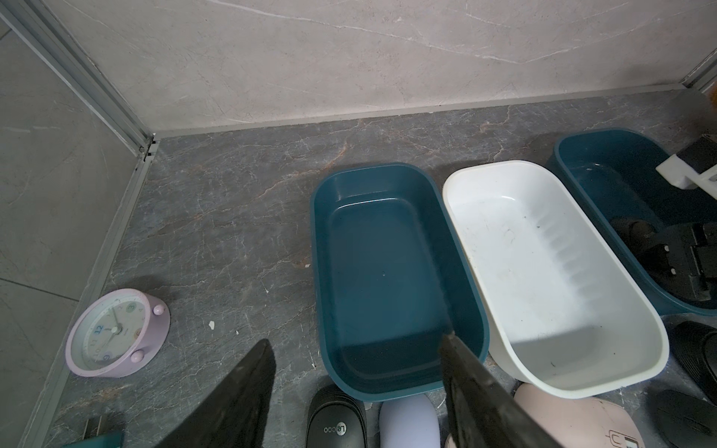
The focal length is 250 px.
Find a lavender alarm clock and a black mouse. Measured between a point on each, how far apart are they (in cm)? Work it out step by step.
Lavender alarm clock: at (113, 342), depth ≈ 27.7 cm
Black mouse: at (336, 419), depth ≈ 23.6 cm
Difference in the image plane ≈ 25.4 cm
Depth difference = 27.7 − 23.6 = 4.1 cm
Distance = √(difference in the image plane² + depth difference²) = √(25.4² + 4.1²) = 25.7 cm
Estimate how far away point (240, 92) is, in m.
0.457
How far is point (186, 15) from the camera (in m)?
0.362
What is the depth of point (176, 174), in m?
0.426
